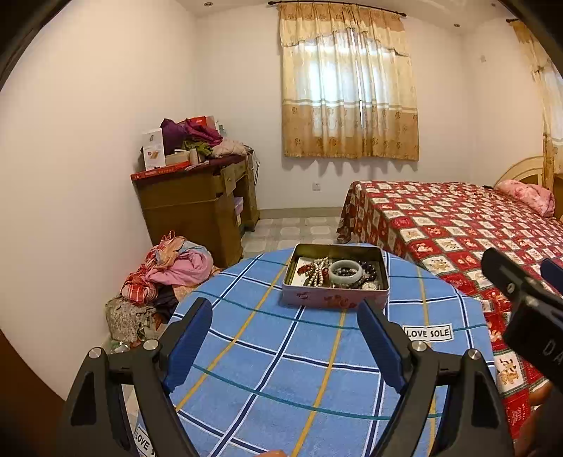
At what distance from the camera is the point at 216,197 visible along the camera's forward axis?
1232 mm

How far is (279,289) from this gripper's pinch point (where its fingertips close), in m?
0.32

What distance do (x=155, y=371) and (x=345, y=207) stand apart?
163.2 centimetres

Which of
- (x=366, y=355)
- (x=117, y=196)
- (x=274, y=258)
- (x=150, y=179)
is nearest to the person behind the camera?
(x=366, y=355)

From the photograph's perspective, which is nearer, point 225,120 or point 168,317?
point 168,317

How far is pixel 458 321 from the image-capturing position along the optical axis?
273 mm

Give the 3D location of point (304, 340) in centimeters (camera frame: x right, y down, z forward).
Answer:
(3.2, 15.8, 32.2)

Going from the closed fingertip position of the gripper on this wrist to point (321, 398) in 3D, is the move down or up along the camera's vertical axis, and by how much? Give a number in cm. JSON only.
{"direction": "down", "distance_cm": 16.8}

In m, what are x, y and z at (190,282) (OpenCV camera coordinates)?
(-0.531, 0.225, 1.134)

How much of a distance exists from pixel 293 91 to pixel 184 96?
1103 mm

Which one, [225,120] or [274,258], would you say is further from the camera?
[225,120]

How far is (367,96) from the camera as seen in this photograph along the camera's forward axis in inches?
68.73

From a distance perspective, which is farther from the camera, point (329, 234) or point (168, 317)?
point (329, 234)

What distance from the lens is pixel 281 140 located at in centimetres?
209.3

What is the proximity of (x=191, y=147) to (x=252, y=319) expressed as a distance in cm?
137.7

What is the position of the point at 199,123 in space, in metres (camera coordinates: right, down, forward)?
(-0.727, -1.022, 1.557)

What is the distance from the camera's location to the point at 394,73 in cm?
155.7

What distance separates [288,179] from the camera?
90.33 inches

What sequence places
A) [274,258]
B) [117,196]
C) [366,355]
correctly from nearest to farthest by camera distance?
[366,355]
[274,258]
[117,196]

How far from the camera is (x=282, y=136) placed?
2.07m

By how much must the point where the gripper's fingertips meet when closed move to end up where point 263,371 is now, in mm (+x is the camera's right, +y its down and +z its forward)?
(-29, 151, 140)

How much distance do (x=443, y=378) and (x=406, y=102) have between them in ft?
8.51

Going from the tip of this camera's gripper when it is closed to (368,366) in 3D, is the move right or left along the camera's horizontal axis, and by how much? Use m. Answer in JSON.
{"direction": "right", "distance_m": 0.124}

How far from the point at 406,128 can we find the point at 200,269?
2.38 metres

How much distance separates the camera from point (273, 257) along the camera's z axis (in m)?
0.55

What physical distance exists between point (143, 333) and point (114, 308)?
0.685ft

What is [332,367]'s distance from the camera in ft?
0.89
